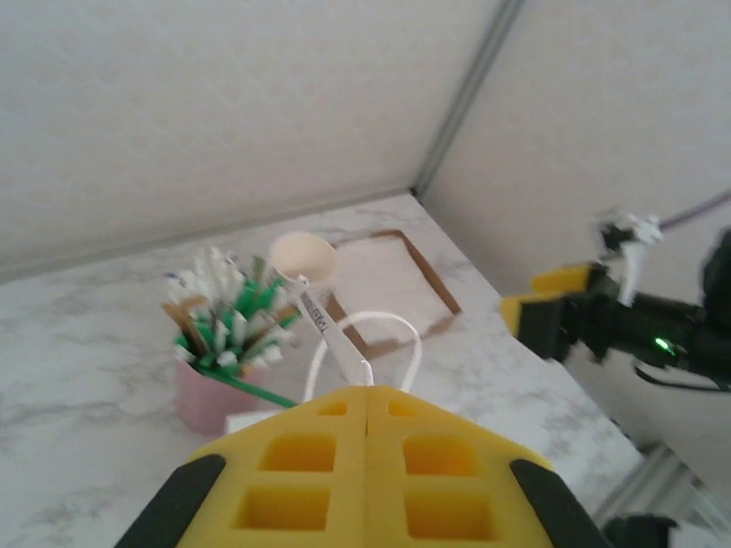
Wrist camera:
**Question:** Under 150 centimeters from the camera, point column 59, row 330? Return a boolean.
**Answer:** True

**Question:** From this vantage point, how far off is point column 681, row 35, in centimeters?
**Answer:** About 62.3 centimeters.

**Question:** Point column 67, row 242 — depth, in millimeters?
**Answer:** About 666 millimeters.

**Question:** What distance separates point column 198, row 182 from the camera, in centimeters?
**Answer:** About 71.9 centimeters.

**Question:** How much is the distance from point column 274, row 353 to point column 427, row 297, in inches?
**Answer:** About 16.4 inches.

